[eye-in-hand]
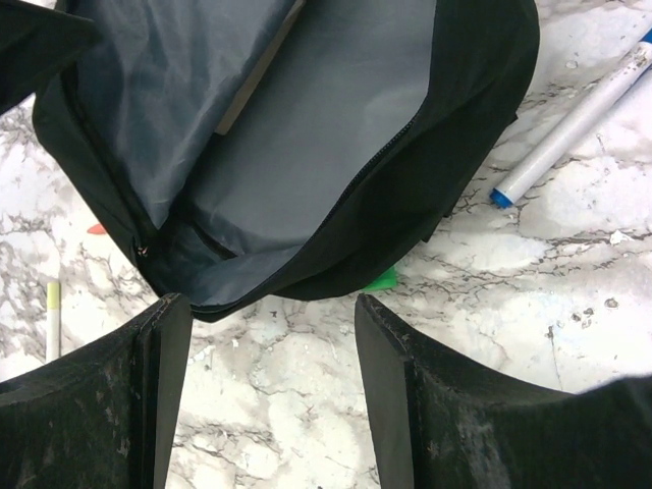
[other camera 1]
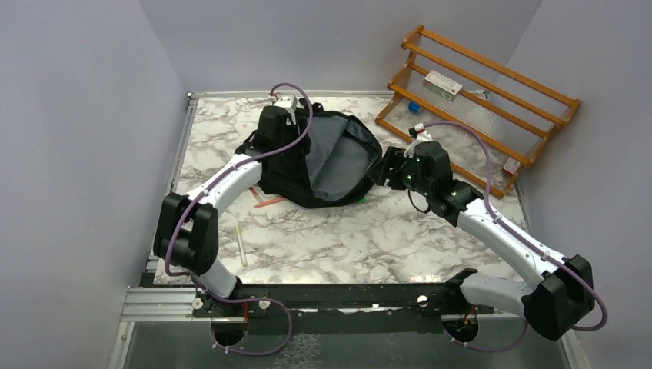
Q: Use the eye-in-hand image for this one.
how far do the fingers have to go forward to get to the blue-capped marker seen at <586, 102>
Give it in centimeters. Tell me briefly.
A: I'd say 14.5cm.
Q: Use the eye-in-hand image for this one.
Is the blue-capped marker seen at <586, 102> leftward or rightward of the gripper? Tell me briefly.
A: Pretty sure it's right.
